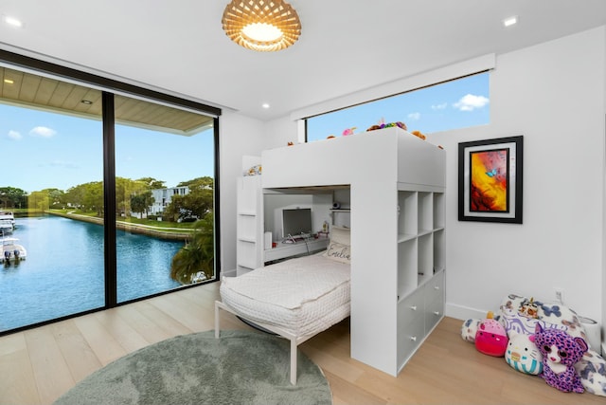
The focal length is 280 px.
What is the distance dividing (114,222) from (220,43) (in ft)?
7.87

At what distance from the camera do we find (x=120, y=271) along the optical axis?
3.37 metres

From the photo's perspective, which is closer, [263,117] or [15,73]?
[15,73]

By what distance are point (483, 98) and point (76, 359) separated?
14.4 ft

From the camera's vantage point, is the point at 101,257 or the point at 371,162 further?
the point at 101,257

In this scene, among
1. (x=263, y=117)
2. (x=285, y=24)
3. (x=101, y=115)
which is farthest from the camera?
(x=263, y=117)

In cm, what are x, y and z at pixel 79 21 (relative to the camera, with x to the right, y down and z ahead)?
(-172, -139, 212)

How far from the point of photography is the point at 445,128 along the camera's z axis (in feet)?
9.96

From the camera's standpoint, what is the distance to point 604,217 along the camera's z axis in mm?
2209

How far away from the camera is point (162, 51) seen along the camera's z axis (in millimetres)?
2578

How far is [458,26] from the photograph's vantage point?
7.22ft

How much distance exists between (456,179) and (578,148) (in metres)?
0.94

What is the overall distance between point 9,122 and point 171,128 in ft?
5.17

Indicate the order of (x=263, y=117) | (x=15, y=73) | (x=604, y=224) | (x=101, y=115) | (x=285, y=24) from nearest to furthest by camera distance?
(x=285, y=24)
(x=604, y=224)
(x=15, y=73)
(x=101, y=115)
(x=263, y=117)

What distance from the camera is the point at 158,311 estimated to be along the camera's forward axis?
3164 millimetres

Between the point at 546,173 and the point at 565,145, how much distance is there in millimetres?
258

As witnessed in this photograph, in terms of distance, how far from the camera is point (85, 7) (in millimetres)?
1978

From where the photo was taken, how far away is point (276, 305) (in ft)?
6.48

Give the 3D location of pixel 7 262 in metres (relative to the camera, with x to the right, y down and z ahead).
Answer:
(-2.93, 0.59, 2.74)

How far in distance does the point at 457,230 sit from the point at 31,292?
446 centimetres

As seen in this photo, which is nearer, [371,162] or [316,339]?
[371,162]

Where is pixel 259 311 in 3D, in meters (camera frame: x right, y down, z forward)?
(-0.32, 0.81, 2.05)

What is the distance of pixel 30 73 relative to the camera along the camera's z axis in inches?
107
